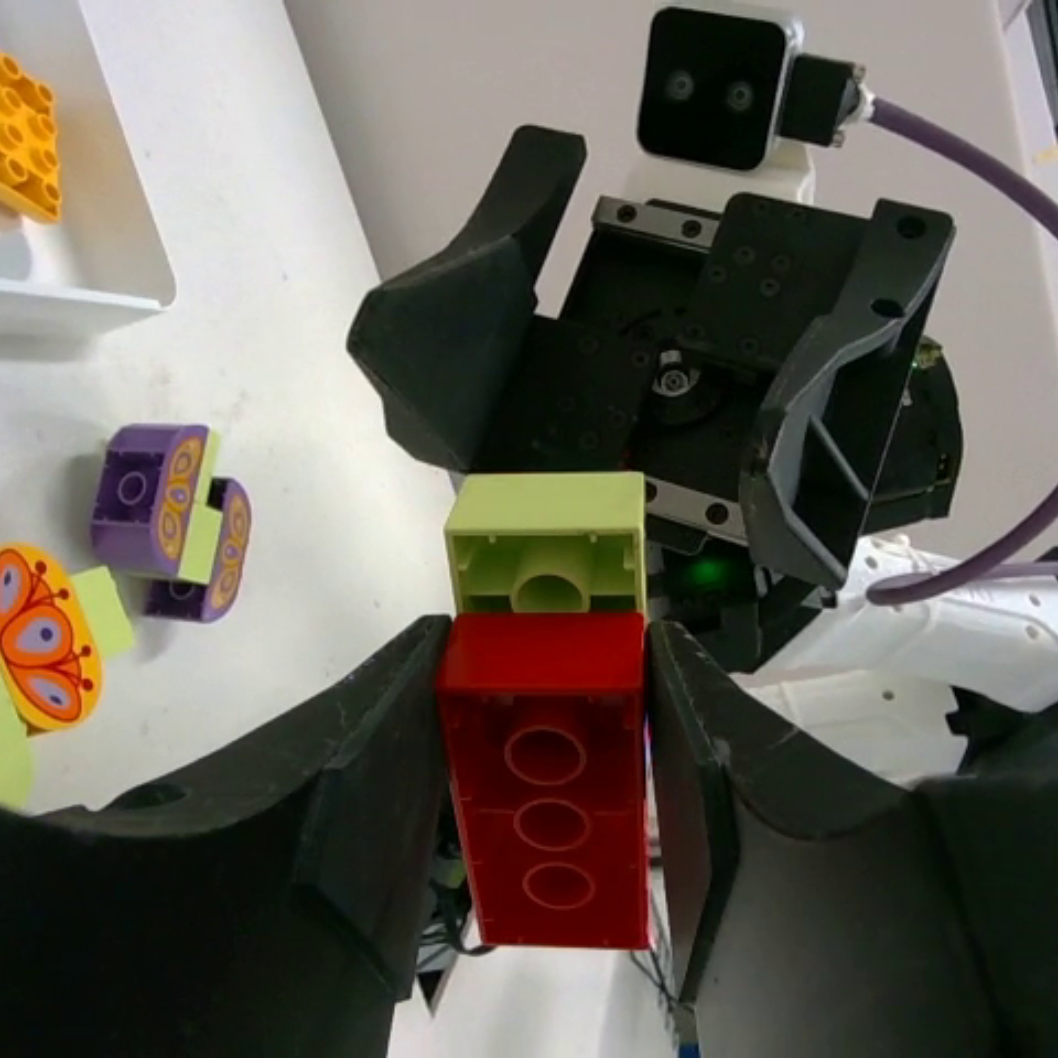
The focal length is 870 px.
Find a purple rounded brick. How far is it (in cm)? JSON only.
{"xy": [146, 486], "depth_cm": 33.5}
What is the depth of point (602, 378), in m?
0.235
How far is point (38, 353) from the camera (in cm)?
34.6
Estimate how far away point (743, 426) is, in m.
0.236
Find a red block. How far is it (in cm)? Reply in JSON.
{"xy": [538, 688], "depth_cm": 12.7}
